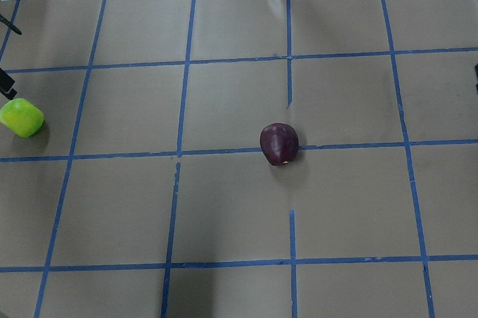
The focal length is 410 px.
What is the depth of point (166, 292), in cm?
77.4
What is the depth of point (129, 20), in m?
1.06
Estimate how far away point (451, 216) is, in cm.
80.6
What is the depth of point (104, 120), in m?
0.94
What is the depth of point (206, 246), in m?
0.81
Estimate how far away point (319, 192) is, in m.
0.84
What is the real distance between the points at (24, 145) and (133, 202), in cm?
30.1
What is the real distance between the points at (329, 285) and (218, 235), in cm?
23.6
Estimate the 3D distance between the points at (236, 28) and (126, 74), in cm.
28.9
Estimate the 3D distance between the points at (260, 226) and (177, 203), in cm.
18.0
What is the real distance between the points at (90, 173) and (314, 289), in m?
0.53
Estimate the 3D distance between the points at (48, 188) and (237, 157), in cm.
40.6
